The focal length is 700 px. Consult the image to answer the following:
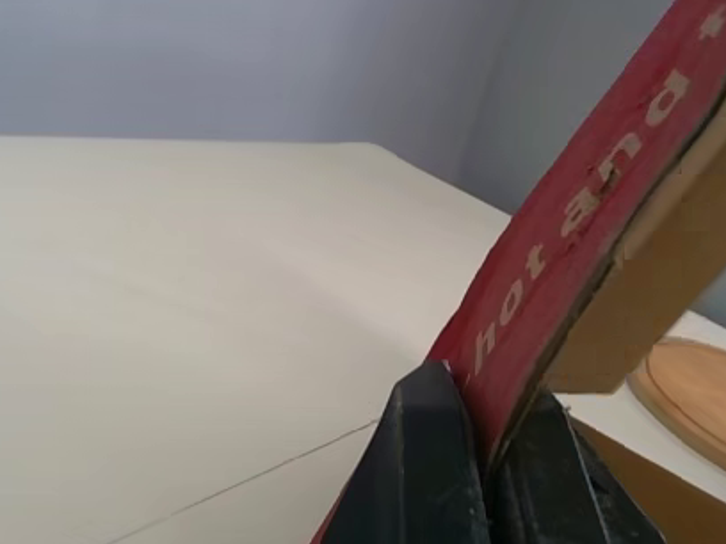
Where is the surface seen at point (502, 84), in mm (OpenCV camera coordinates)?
(177, -235, 888)

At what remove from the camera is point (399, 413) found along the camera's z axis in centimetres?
7.2

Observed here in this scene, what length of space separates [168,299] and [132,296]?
0.019m

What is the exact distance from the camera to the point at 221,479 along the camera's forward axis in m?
0.277

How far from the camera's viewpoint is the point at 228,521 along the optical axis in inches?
10.09

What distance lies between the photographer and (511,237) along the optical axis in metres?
0.095

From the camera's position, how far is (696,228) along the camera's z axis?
3.14 inches

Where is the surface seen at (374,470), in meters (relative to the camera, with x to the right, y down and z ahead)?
(0.001, 0.019, 0.066)

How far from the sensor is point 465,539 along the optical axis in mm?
58

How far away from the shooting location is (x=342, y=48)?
814 mm

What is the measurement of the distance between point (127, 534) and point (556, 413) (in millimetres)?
210

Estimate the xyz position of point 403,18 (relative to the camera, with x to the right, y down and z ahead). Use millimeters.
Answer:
(48, -296, 839)

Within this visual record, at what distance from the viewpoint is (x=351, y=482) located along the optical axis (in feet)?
0.219

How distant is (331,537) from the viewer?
6.2cm
